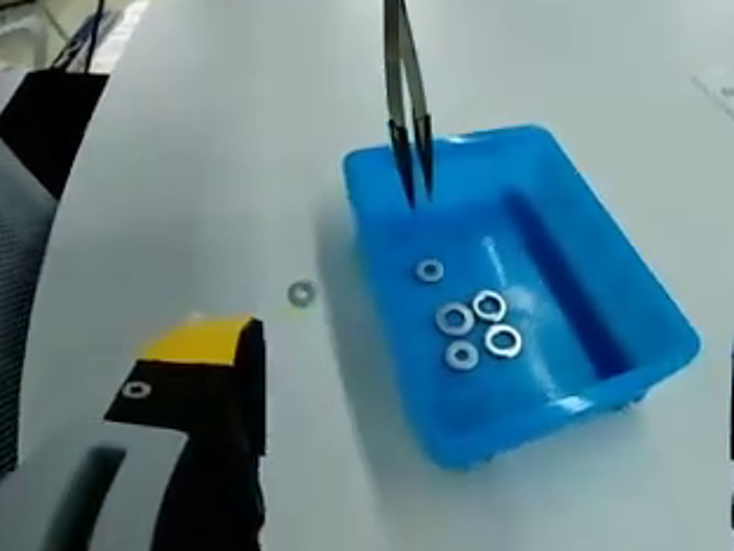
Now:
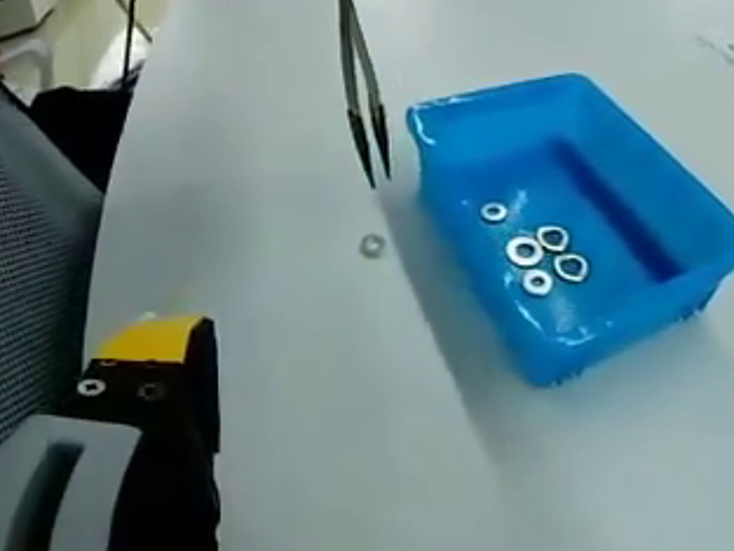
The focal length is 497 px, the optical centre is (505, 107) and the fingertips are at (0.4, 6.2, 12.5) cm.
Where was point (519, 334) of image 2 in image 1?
[429, 414]
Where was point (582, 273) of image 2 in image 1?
[514, 349]
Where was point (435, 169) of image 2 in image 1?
[371, 218]
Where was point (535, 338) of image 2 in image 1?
[446, 421]
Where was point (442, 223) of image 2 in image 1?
[371, 279]
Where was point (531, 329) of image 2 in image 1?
[443, 410]
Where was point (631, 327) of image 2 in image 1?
[556, 418]
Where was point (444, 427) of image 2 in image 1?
[347, 503]
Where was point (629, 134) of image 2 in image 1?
[584, 202]
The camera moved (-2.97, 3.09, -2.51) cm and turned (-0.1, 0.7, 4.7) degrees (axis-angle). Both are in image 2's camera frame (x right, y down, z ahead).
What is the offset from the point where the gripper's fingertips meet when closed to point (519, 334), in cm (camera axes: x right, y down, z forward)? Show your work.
Match in image 1: (429, 414)
Lens distortion: too large to triangulate
Depth ≈ 19.1 cm
Right of the camera ≈ 0.6 cm
Down from the camera ≈ 9.4 cm
Offset = (right, down, depth) − fingertips = (0.6, 9.4, 19.1) − (0.4, 6.2, 12.5) = (0.2, 3.2, 6.6) cm
Between the fingers? no
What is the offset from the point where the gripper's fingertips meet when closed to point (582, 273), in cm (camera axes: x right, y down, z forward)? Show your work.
Match in image 1: (514, 349)
Lens distortion: too large to triangulate
Depth ≈ 25.0 cm
Right of the camera ≈ 4.1 cm
Down from the camera ≈ 8.8 cm
Offset = (right, down, depth) − fingertips = (4.1, 8.8, 25.0) − (0.4, 6.2, 12.5) = (3.7, 2.6, 12.5) cm
Between the fingers? no
